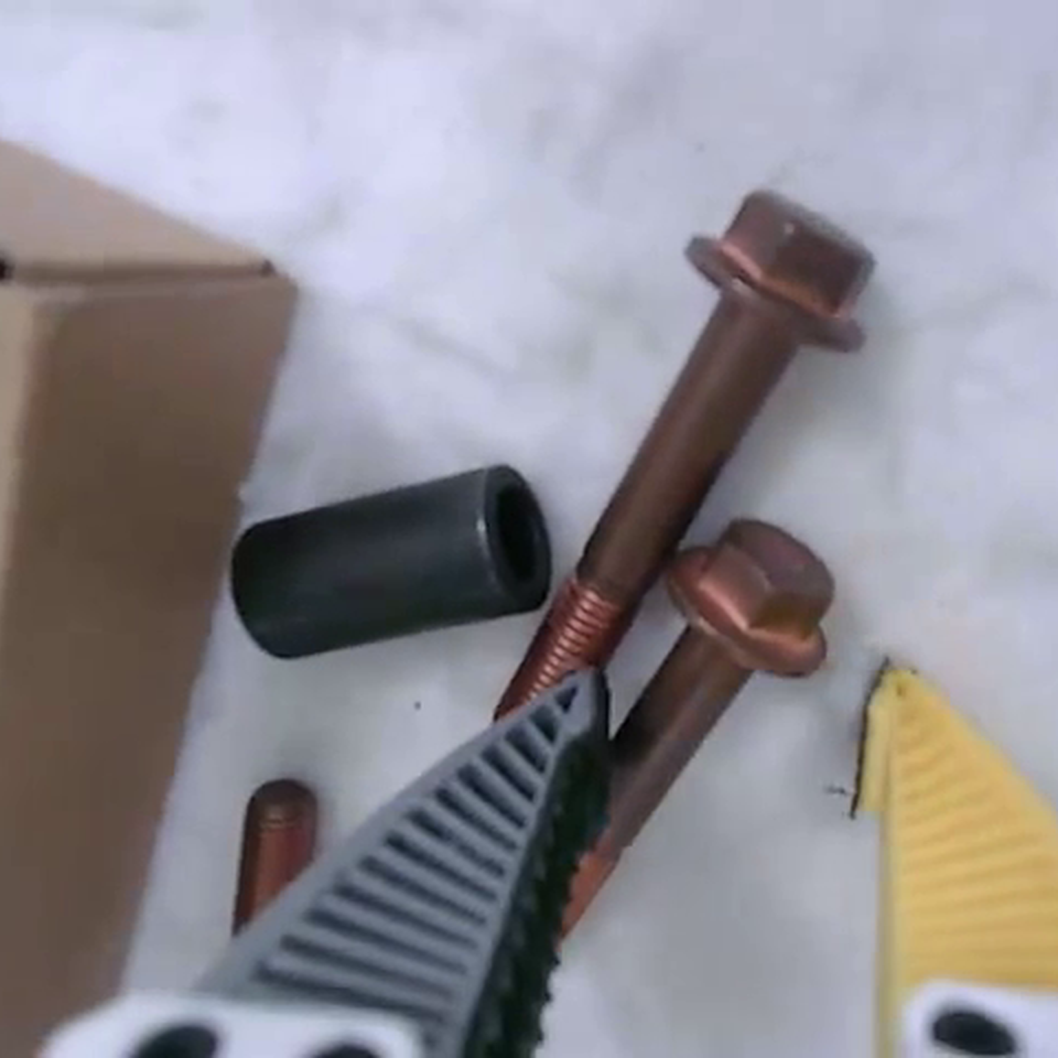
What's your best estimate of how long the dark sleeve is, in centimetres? Around 4.1 cm.
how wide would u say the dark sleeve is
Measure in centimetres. Around 1.9 cm.
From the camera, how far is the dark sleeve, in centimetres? Around 12.1 cm.
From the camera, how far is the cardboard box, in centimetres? Around 10.7 cm.
